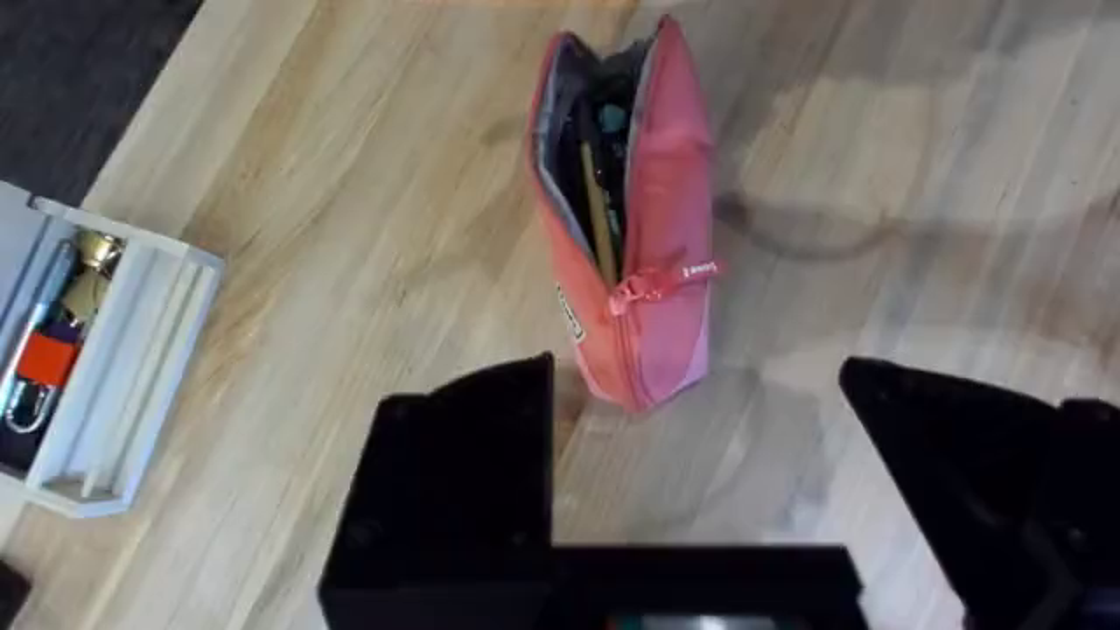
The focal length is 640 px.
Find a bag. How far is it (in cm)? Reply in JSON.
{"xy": [651, 245], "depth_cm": 34.4}
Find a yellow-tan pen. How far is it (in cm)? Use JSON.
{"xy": [601, 209], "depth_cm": 39.5}
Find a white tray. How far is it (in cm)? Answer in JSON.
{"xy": [88, 385], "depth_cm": 41.7}
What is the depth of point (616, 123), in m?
0.413
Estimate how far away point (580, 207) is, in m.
0.399
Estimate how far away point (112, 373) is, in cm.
43.1
